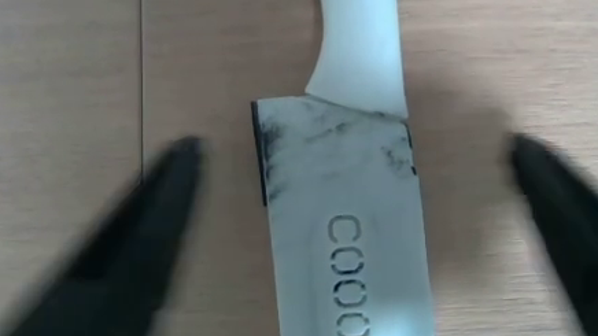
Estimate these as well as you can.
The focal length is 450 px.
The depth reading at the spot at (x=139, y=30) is 6.4in.
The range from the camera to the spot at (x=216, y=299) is 5.9in.
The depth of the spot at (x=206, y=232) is 6.0in.
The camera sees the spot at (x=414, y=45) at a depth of 5.9in.
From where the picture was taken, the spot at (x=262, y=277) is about 5.9in away.
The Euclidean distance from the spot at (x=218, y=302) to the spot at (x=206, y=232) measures 0.9in.
